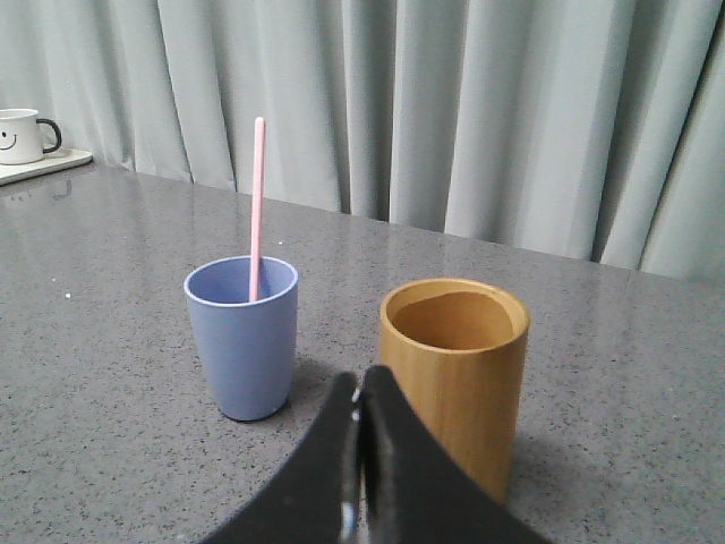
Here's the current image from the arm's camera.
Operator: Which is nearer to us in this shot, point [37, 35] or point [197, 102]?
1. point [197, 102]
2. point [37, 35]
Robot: 1.
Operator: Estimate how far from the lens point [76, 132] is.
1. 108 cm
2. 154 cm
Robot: 1.
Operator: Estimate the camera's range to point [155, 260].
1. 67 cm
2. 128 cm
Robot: 1.
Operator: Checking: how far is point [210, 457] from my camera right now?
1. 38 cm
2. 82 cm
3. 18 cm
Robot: 1.
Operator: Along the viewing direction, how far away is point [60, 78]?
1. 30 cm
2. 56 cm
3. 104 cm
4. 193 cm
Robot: 3.
